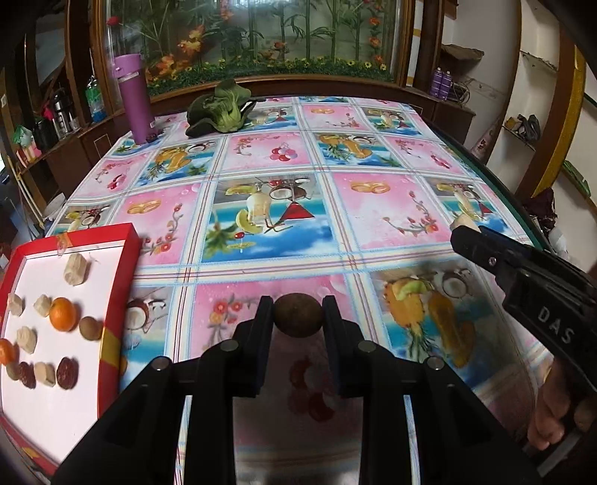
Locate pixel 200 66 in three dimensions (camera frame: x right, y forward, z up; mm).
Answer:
(-518, 878, 967)

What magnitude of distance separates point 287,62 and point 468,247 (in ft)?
4.287

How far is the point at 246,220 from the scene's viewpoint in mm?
222

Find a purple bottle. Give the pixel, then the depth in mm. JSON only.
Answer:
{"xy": [133, 99], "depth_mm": 305}

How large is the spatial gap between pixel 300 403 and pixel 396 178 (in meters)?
0.279

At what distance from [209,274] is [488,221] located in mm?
350

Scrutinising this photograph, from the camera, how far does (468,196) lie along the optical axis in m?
0.268

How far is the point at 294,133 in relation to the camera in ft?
1.192

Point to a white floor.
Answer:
(68,410)

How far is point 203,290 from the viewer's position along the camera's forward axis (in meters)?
0.169

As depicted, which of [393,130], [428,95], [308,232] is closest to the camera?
[308,232]

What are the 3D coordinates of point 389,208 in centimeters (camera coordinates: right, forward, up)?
(10.4, 23.8, 4.2)

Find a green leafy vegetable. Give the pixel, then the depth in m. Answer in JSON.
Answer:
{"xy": [218, 110], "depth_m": 0.329}

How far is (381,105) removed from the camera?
474 mm

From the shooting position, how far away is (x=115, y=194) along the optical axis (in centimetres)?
26.0

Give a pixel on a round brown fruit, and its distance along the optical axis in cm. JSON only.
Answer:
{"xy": [299, 315], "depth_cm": 10.1}

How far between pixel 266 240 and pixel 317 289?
0.216 ft

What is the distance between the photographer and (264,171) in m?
0.277

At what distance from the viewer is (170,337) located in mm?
141

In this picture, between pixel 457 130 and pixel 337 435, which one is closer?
pixel 337 435

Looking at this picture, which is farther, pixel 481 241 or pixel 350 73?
pixel 350 73
